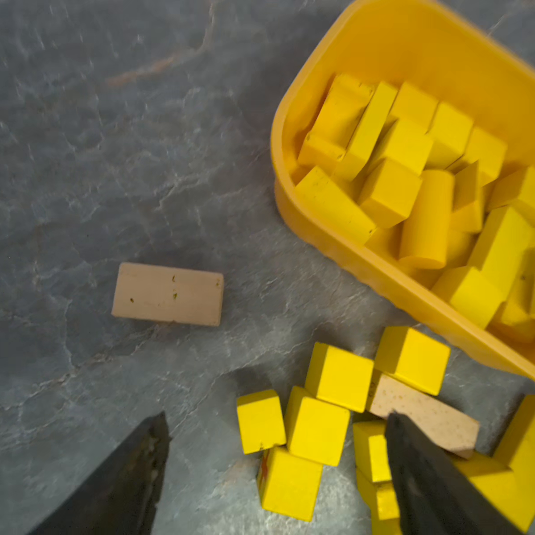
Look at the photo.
[request] Which side of centre would the yellow-orange oval plastic tub @ x=397, y=41 appear on in a copy of this photo wrongly mirrored left-to-right once, right or left?
[reply] left
[request] A puck slides from the yellow-orange oval plastic tub @ x=397, y=41 horizontally toward the left border of the image. Will it go over the image's central vertical line?
[reply] yes
